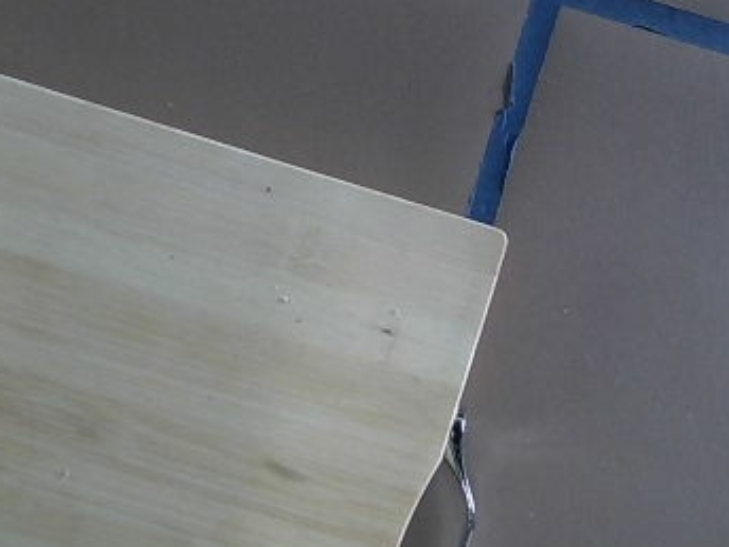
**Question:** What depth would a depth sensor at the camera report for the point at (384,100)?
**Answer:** about 340 mm

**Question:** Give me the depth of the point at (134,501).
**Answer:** about 333 mm

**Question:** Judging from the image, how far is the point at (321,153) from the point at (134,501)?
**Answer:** about 134 mm

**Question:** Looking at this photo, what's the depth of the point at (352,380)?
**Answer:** about 330 mm

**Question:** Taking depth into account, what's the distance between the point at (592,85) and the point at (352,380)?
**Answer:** about 131 mm

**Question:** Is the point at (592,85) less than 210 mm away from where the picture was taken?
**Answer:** no

